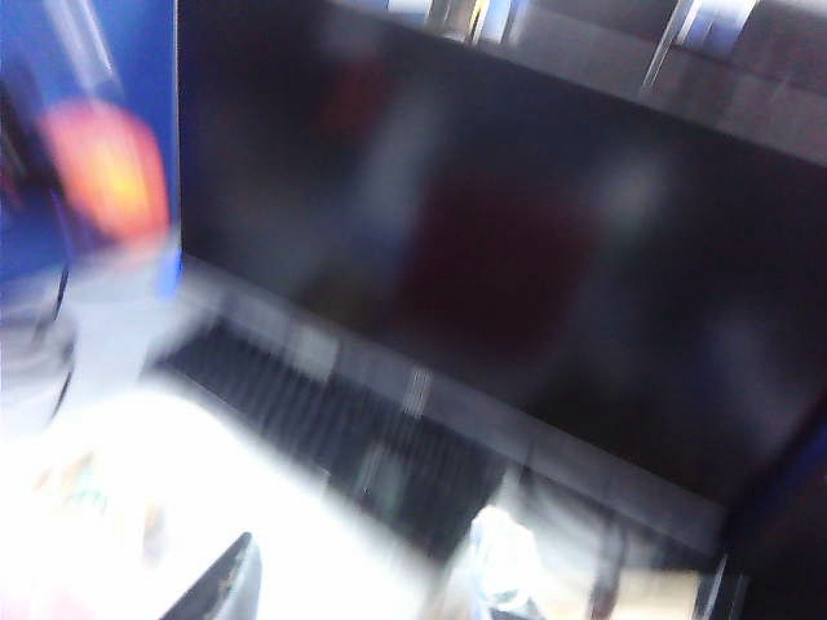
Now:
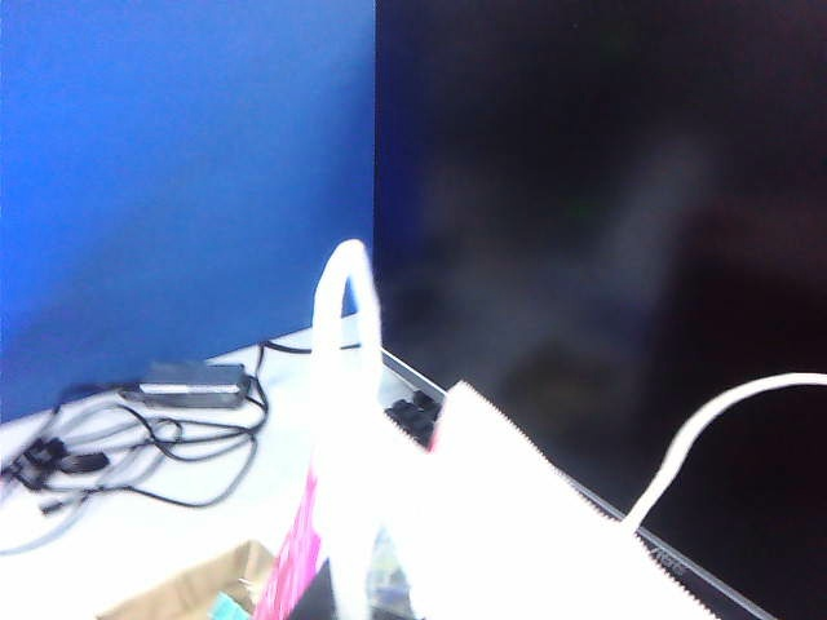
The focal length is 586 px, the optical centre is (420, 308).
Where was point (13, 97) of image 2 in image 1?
out of view
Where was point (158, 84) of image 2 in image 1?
out of view
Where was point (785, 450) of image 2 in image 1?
[469, 326]
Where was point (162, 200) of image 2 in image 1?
out of view
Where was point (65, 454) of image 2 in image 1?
out of view
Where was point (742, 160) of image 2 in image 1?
[440, 158]
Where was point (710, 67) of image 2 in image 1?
[421, 101]
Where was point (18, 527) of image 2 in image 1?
out of view
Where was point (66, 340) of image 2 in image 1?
out of view
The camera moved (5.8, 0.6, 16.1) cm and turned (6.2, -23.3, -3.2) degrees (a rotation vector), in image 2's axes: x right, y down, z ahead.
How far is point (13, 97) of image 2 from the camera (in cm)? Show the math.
In image 1: out of view, so can't triangulate
Depth by eye: about 51.2 cm
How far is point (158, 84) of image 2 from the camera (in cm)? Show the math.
In image 1: out of view, so can't triangulate
Depth by eye: about 57.5 cm
